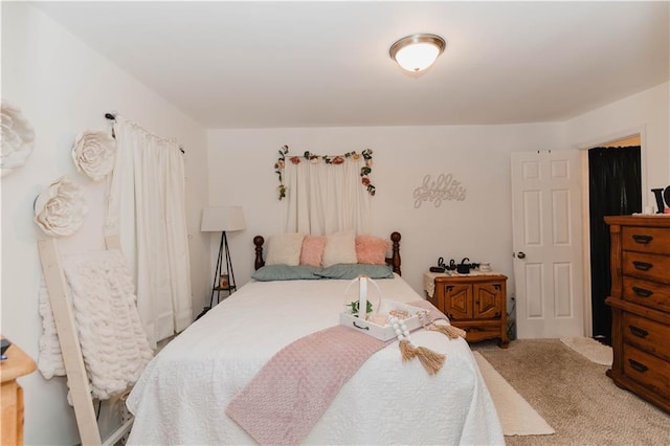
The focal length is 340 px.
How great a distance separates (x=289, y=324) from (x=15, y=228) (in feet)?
4.54

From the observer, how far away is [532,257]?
3750 millimetres

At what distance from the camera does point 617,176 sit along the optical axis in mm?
3664

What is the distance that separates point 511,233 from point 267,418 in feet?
11.5

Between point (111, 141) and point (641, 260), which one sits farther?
point (641, 260)

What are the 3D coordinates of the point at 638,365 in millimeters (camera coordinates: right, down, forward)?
(2196, 1035, 2455)

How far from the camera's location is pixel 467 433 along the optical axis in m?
1.51

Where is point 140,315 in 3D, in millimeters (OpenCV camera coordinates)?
(-1315, 627, 2295)

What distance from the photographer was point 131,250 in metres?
2.28

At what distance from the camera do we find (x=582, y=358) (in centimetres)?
314

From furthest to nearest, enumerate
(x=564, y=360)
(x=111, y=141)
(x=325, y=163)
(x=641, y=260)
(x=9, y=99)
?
(x=325, y=163) > (x=564, y=360) > (x=641, y=260) > (x=111, y=141) > (x=9, y=99)

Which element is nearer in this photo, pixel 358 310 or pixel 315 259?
pixel 358 310

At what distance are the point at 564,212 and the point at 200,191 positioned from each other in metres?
3.99

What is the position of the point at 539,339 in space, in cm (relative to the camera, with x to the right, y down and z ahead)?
(221, 126, 365)

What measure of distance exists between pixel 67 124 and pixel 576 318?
15.7 feet

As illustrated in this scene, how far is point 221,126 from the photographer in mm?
3822

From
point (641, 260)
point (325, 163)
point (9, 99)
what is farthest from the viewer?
point (325, 163)

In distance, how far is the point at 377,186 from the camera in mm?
3963

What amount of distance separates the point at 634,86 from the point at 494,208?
1.65 meters

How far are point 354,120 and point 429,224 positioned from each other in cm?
148

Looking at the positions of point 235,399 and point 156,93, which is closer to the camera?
point 235,399

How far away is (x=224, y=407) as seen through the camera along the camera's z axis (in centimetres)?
159

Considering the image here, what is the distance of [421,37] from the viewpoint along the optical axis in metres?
1.89
